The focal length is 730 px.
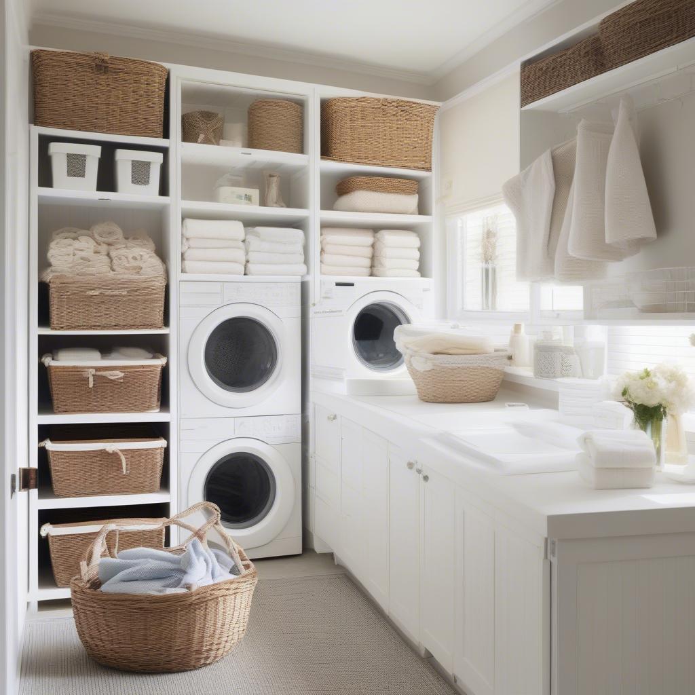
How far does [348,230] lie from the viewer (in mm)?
3668

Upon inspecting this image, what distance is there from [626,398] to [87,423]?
252 cm

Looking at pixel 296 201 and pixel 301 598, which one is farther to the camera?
pixel 296 201

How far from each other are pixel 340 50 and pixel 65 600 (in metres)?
2.94

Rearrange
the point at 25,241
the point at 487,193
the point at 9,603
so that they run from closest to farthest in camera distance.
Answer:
the point at 9,603 → the point at 25,241 → the point at 487,193

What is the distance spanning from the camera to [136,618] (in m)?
2.41

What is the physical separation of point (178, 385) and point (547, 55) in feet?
6.73

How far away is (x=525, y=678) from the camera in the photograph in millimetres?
1681

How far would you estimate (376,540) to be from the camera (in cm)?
279

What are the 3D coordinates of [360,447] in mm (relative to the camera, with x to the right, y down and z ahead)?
(51, 408, 2961)

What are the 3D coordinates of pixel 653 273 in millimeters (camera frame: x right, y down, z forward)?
(866, -208, 2051)

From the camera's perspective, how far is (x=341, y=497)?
320 centimetres

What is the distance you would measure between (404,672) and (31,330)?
6.53ft

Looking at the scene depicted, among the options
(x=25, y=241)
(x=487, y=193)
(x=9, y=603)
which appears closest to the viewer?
(x=9, y=603)

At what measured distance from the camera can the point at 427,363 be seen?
307 centimetres

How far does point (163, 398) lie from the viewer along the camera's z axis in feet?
11.5

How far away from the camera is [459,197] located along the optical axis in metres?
3.68

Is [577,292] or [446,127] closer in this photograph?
[577,292]

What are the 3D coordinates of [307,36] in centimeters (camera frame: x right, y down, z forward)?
(-19, -152, 355)

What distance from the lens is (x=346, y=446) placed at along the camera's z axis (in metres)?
3.12

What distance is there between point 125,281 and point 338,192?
1278 mm

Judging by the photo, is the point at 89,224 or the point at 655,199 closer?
the point at 655,199

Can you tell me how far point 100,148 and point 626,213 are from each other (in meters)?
2.20
